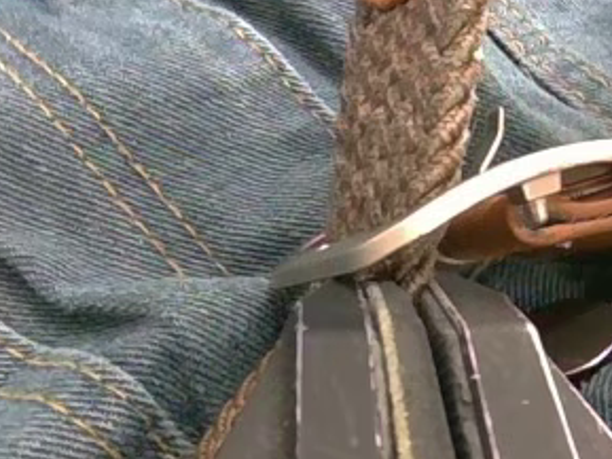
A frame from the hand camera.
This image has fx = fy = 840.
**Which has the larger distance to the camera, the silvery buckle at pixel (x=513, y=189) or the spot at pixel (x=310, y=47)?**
spot at pixel (x=310, y=47)

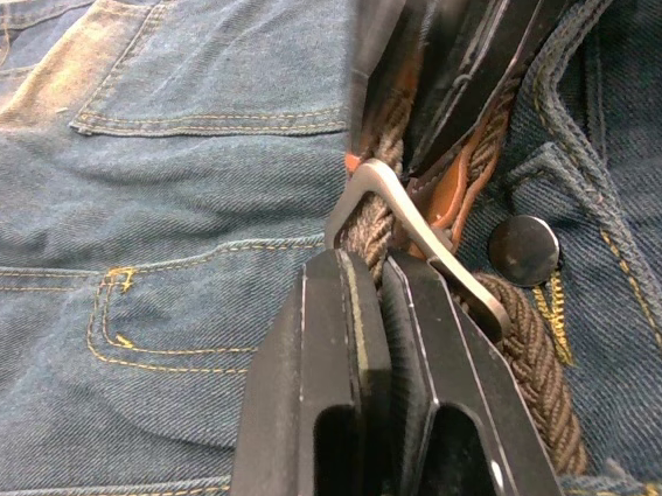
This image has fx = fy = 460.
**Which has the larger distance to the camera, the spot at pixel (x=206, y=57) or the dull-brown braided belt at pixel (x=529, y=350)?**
spot at pixel (x=206, y=57)

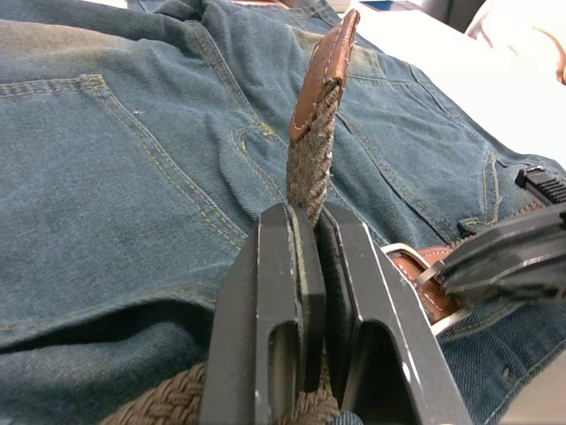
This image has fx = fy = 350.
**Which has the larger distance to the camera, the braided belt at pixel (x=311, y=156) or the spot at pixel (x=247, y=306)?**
braided belt at pixel (x=311, y=156)

